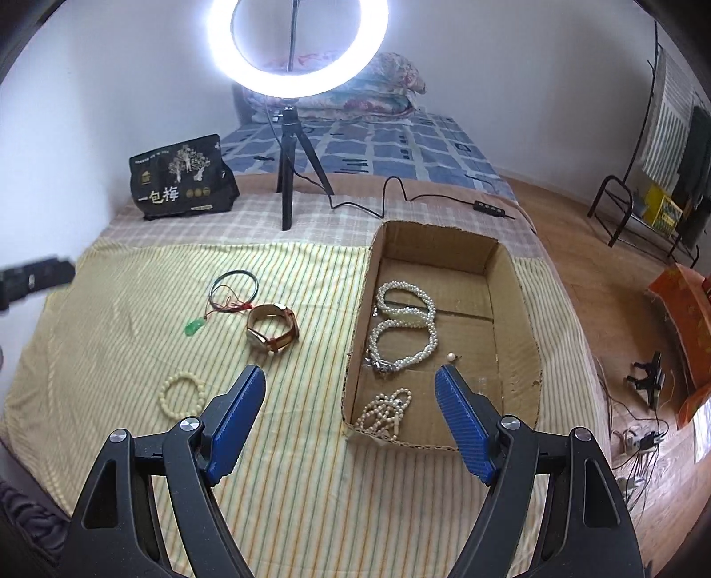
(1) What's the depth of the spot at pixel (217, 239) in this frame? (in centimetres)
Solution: 40.7 cm
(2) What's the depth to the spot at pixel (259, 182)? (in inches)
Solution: 21.5 in
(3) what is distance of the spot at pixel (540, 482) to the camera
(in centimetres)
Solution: 17.8 cm
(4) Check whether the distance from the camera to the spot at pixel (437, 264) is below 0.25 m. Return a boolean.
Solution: false
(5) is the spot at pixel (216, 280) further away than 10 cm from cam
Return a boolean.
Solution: true
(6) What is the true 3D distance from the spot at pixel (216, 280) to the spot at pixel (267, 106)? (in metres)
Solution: 0.958 m
